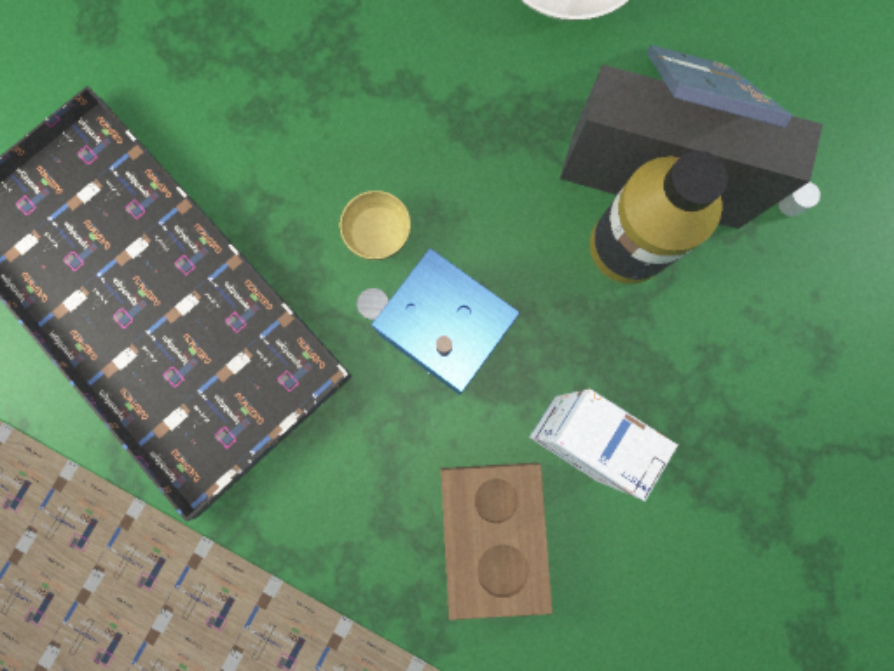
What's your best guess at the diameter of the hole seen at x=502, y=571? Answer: Roughly 0.034m
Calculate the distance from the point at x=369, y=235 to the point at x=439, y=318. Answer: Roughly 0.103m
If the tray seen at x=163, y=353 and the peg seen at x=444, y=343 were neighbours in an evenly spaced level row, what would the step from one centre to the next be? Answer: Roughly 0.225m
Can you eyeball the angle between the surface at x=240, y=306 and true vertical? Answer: Roughly 90 deg
